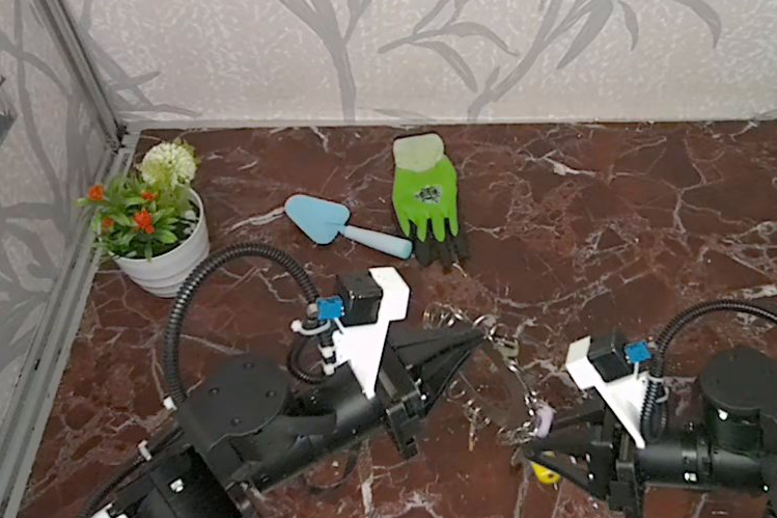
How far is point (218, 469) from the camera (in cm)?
49.6
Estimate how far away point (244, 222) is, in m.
1.11
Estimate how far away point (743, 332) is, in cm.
99.6
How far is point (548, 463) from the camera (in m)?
0.65
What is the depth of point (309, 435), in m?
0.56
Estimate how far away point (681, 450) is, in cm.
60.6
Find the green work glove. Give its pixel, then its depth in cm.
(425, 186), 113.8 cm
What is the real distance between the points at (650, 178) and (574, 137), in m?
0.14
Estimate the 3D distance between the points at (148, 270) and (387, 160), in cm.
39.2
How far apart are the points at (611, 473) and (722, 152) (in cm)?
71.4
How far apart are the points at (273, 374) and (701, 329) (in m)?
0.67
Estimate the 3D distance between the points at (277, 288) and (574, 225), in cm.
42.9
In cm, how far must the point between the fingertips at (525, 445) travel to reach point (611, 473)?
8.2
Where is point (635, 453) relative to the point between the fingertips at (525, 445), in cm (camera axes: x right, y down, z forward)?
7.8, -1.9, -7.4
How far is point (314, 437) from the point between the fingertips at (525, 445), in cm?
20.4
